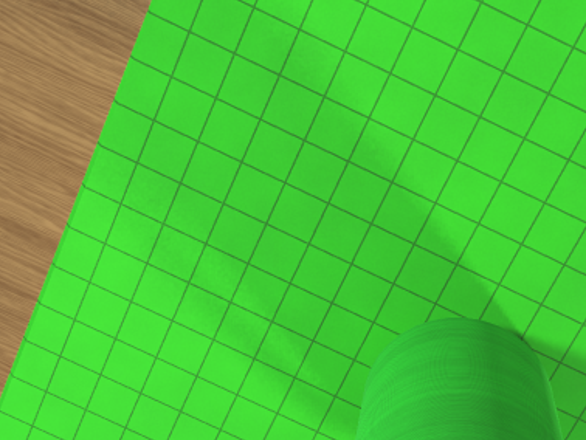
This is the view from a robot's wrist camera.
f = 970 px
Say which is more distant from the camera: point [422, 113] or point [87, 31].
point [87, 31]
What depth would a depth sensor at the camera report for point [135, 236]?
roughly 34.1 centimetres
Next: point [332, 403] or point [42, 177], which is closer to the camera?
point [332, 403]
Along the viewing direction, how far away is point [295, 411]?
roughly 35.1 centimetres
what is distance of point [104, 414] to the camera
roughly 36.3 centimetres
